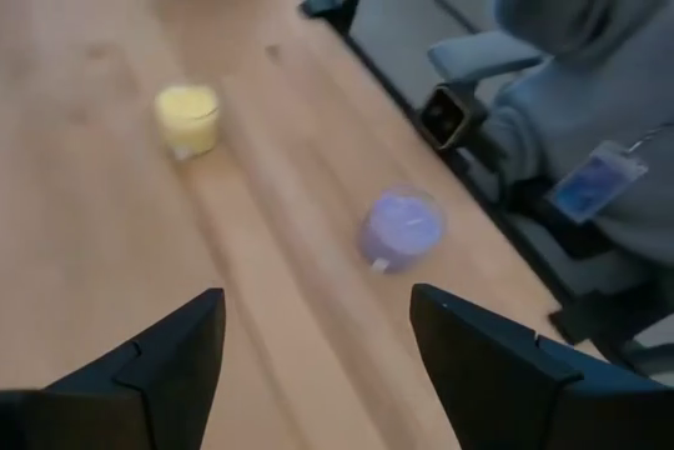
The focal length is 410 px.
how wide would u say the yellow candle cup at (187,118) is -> roughly 4.5 centimetres
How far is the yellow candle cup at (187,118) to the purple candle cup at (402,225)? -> roughly 17.4 centimetres
